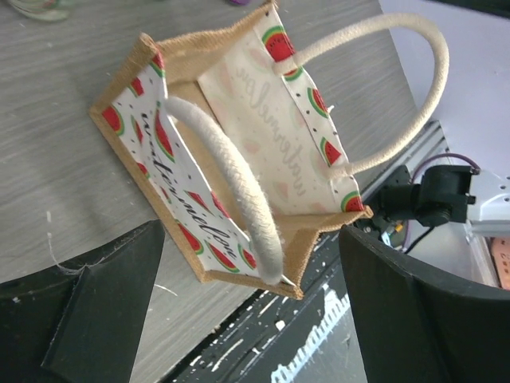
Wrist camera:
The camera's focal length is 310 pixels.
* **L/R offset from the jaws to the bag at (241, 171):** left 0.2 inches
* **the cream loop handle at (249, 195) forward distance from tips along the approach axis:** 0.9 inches
* **approach-axis distance from fingertips to the bag:** 1.3 inches
